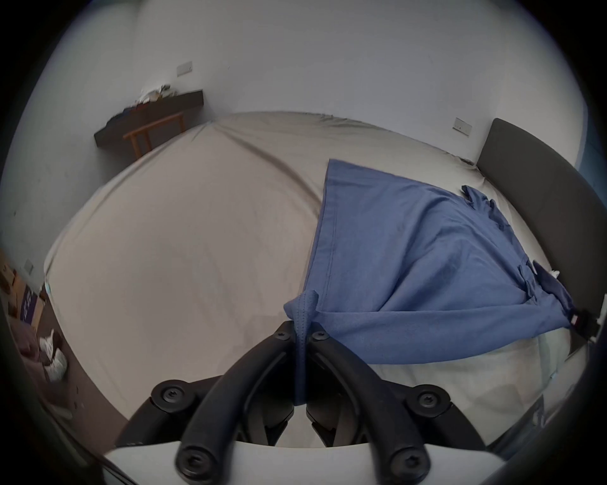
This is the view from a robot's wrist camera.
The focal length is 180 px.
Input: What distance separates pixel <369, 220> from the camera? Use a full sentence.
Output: From the lens, pixel <369, 220> is about 0.262 metres away.
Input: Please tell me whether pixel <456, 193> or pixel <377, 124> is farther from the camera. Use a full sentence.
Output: Measured from the camera, the farther of pixel <456, 193> and pixel <377, 124> is pixel <377, 124>.
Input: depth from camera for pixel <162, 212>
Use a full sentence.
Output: Pixel <162, 212> appears at a camera distance of 0.273 metres.
